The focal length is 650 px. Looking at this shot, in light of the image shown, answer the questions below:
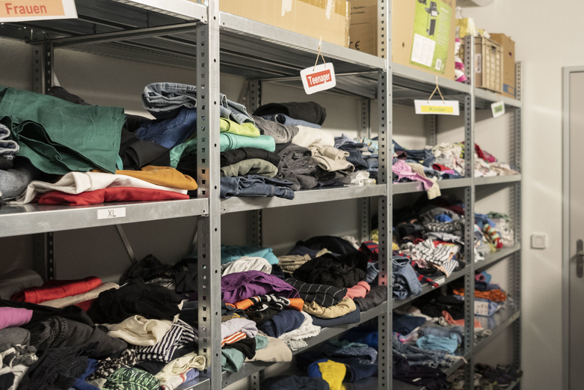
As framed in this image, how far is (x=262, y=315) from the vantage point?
2.01 metres

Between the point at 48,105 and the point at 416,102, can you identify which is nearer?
the point at 48,105

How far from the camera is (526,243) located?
471 cm

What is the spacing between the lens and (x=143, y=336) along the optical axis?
1573 mm

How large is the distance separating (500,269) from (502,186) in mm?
605

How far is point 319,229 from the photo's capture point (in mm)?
3360

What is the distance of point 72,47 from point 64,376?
3.60 ft

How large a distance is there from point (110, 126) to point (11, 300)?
18.0 inches

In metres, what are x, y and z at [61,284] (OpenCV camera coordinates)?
(-0.60, 0.23, 1.69)

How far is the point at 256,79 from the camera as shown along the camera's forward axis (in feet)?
9.32

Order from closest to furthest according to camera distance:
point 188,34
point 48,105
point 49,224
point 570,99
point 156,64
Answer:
point 49,224, point 48,105, point 188,34, point 156,64, point 570,99

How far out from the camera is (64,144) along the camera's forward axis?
137 centimetres

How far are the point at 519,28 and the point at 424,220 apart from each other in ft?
5.64

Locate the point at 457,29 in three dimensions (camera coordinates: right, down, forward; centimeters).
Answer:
(96, -96, 379)

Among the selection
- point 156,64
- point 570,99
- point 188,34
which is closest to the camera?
point 188,34

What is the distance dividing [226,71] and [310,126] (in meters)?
0.53

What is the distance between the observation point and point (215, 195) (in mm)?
1619

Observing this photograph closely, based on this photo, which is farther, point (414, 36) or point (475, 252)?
point (475, 252)

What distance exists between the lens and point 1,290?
5.22ft

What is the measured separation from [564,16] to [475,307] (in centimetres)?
211

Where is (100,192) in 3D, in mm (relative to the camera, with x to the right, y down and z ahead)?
(-399, -4, 1361)

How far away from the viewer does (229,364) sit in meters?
1.71

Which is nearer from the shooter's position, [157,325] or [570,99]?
[157,325]
